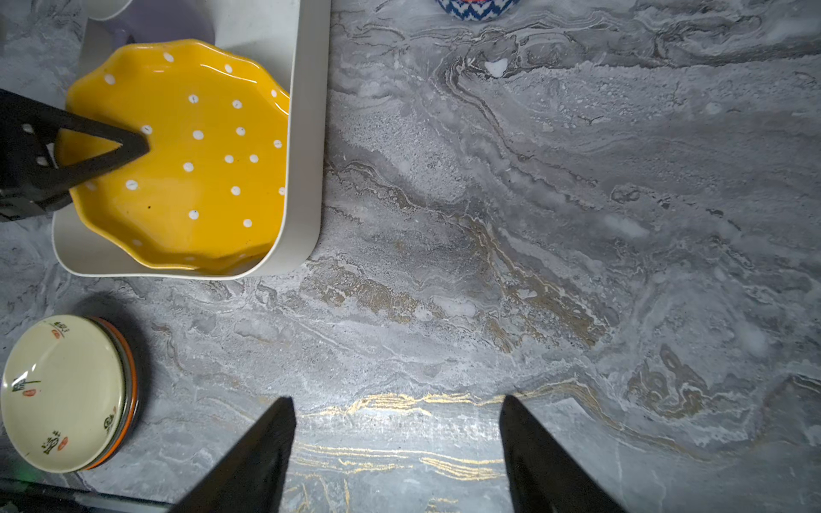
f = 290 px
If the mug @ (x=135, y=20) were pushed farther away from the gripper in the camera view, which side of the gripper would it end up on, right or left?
left
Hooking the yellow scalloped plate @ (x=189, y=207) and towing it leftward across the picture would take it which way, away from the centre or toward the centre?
away from the centre
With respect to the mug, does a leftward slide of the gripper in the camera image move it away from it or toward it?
toward it
